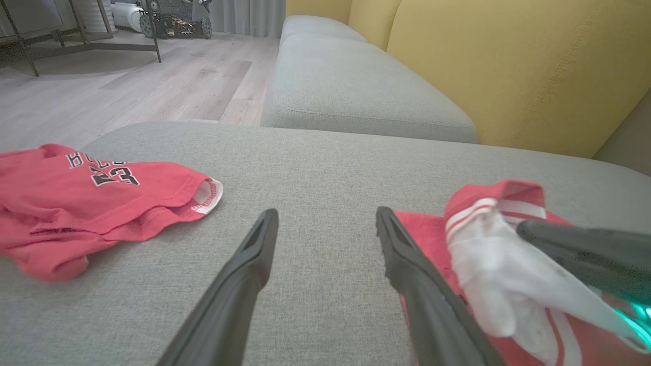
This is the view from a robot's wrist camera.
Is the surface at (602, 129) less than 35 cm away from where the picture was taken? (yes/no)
no
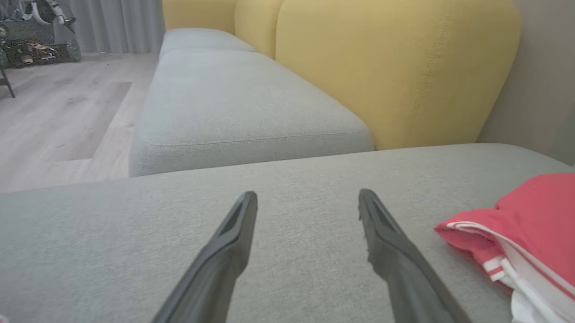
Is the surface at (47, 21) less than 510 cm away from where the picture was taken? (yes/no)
yes
